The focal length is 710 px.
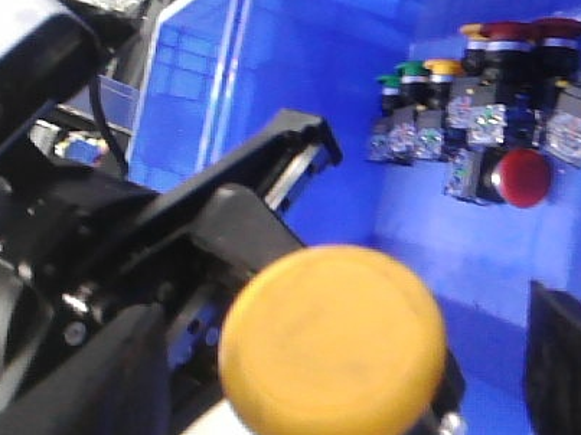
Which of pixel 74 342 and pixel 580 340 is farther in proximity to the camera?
pixel 74 342

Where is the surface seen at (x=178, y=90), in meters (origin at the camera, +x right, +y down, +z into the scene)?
(-0.166, -0.189, 1.049)

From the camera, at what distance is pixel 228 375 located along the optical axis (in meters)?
0.122

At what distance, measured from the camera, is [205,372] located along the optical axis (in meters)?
0.205

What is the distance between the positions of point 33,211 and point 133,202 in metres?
0.026

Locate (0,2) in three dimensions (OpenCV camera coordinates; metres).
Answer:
(-0.071, -0.053, 0.175)

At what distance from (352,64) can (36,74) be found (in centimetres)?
46.7

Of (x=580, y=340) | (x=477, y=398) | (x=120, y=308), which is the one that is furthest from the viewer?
(x=477, y=398)

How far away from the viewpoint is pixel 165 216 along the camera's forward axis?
203mm

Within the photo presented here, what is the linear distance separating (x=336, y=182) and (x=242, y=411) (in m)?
0.513

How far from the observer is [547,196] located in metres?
0.451

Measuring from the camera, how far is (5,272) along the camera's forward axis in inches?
7.60

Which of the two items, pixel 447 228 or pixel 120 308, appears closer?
pixel 120 308

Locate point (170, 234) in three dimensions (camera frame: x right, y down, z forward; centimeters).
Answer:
(-3.3, 0.4, 20.3)

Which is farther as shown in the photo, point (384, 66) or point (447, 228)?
point (384, 66)

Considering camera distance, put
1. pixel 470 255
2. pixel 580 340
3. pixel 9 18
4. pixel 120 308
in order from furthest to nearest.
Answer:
pixel 470 255, pixel 120 308, pixel 9 18, pixel 580 340

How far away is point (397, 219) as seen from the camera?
0.614 m

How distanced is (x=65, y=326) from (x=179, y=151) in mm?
885

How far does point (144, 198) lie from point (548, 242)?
31.1 centimetres

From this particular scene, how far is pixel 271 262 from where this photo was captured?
7.54 inches

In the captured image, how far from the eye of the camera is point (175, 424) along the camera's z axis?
0.193m

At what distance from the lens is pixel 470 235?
1.700 ft
